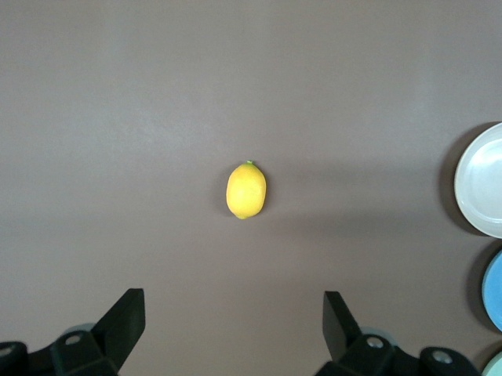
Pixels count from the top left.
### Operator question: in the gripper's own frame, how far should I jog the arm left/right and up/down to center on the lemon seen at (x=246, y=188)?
0.1 cm to the left and 4.0 cm up

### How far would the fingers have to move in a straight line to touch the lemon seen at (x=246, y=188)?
30.7 cm

